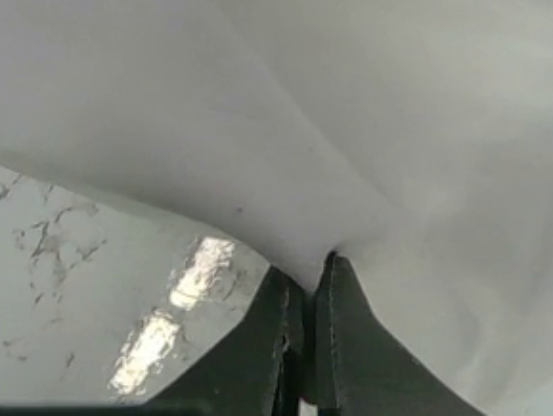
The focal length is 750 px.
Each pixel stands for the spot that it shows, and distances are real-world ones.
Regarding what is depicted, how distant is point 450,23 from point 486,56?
0.049ft

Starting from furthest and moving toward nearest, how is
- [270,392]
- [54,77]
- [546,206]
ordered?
[546,206]
[54,77]
[270,392]

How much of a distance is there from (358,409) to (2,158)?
0.145 meters

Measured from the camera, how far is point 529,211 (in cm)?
23.2

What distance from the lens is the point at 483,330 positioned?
0.806 ft

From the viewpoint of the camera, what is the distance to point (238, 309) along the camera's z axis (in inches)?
8.82

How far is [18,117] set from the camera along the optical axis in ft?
0.630

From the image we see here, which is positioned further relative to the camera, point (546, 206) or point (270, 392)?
point (546, 206)

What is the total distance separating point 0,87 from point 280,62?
7.2 cm

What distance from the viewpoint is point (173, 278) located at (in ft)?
0.710

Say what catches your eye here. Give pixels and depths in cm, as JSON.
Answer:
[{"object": "white cloth", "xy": [330, 68], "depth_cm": 20.8}]

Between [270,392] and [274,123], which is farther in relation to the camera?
[274,123]

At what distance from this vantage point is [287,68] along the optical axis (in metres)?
0.206

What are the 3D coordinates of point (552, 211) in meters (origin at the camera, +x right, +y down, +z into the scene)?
(0.087, 0.001, 0.232)

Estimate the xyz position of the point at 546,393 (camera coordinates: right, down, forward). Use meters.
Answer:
(0.095, 0.065, 0.260)

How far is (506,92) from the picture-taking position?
0.217 m

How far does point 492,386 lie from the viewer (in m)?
0.254

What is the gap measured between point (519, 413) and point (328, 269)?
0.160 m
